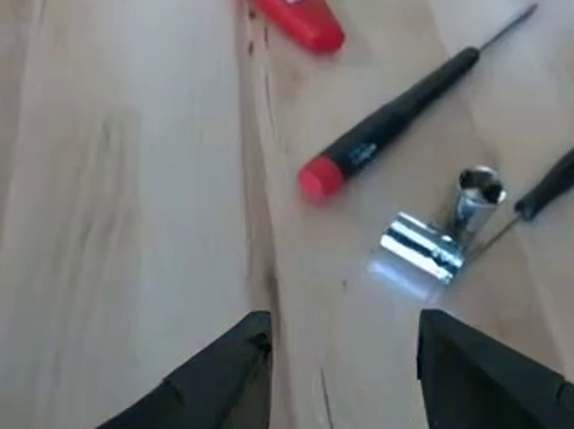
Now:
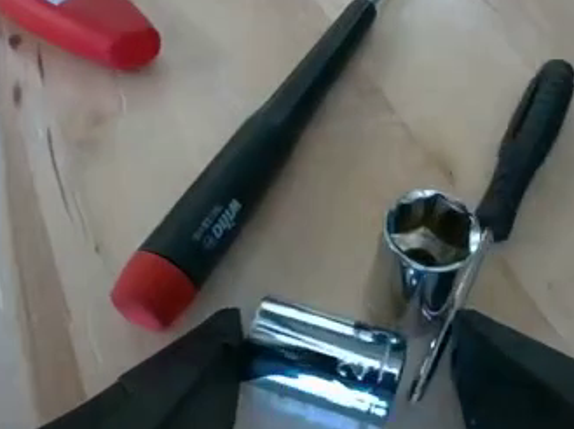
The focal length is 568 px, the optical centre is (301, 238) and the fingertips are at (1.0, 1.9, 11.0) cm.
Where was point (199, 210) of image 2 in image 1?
[354, 142]
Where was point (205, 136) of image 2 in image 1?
[356, 105]
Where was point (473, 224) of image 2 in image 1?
[504, 192]
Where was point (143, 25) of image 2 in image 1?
[337, 29]
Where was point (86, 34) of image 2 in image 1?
[302, 26]
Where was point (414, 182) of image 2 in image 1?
[475, 161]
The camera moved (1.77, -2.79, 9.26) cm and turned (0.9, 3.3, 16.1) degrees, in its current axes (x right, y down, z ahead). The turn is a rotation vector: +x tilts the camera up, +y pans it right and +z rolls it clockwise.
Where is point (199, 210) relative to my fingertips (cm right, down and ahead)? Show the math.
In image 1: (354, 142)
Lens distortion: small
Without the rotation = (354, 142) rotated by (-0.9, -3.3, -16.1) degrees = (294, 145)
Parallax in x = 294 - 199 = 95 px
Pixels from centre = 294 - 301 = -7 px
Depth = (focal length * move right - pixels from centre * move ahead) / parallax = (568 * 1.77 - (-7) * 9.26) / 95 = (1005.36 - (-64.82)) / 95 = 1070.18 / 95 = 11.3 cm
Right of the camera = (x - centre x) * depth / focal length = (199 - 301) * 11.3 / 568 = -2.0 cm
Down from the camera = (y - centre y) * depth / focal length = (210 - 238) * 11.3 / 568 = -0.6 cm
From the fingertips = (right, down, depth) - fingertips = (-2.0, -0.6, 11.3) - (1.0, 1.9, 11.0) = (-3.0, -2.5, 0.3) cm
Between the fingers? no
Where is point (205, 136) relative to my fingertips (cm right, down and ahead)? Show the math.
In image 1: (356, 105)
Lens distortion: small
Without the rotation = (356, 105) rotated by (-0.9, -3.3, -16.1) degrees = (286, 109)
Parallax in x = 286 - 205 = 81 px
Pixels from centre = 286 - 301 = -15 px
Depth = (focal length * move right - pixels from centre * move ahead) / parallax = (568 * 1.77 - (-15) * 9.26) / 81 = (1005.36 - (-138.9)) / 81 = 1144.26 / 81 = 14.1 cm
Right of the camera = (x - centre x) * depth / focal length = (205 - 301) * 14.1 / 568 = -2.4 cm
Down from the camera = (y - centre y) * depth / focal length = (136 - 238) * 14.1 / 568 = -2.5 cm
From the fingertips = (right, down, depth) - fingertips = (-2.4, -2.5, 14.1) - (1.0, 1.9, 11.0) = (-3.4, -4.4, 3.1) cm
Between the fingers? no
